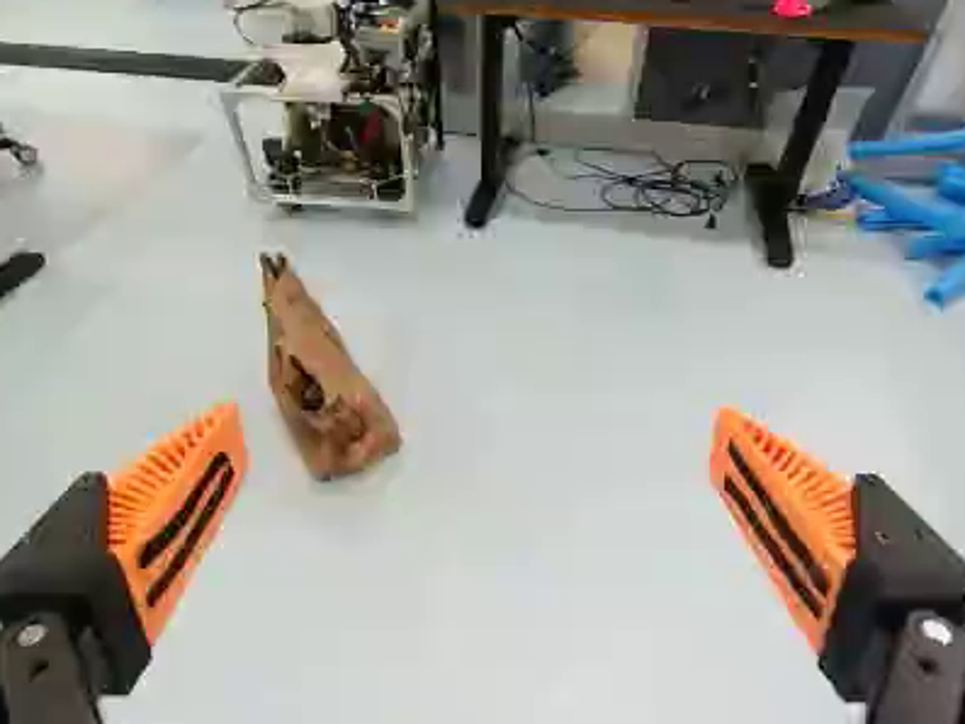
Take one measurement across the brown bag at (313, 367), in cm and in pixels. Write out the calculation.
True span: about 42.4 cm
Edges: (261, 263), (363, 467)
Apparent span = sqrt((363 - 261)^2 + (467 - 263)^2) = 228 px
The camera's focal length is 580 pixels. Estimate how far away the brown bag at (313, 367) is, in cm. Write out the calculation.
Depth = focal length * true span / apparent span = 580 * 42.4 / 228 = 107.9 cm
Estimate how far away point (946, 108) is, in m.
1.837
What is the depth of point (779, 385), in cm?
129.3
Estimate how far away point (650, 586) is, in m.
0.969
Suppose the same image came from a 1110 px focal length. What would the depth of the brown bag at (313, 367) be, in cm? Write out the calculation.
Depth = focal length * true span / apparent span = 1110 * 42.4 / 228 = 206.4 cm
